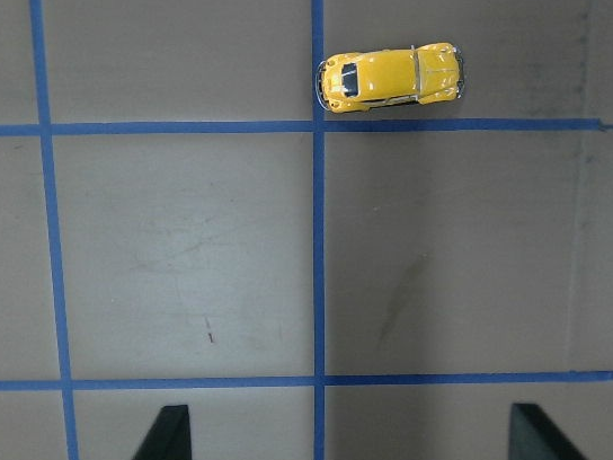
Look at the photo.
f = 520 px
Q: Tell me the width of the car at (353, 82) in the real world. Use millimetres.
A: 45
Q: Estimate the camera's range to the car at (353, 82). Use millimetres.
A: 423
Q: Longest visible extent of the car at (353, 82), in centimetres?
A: 12.3
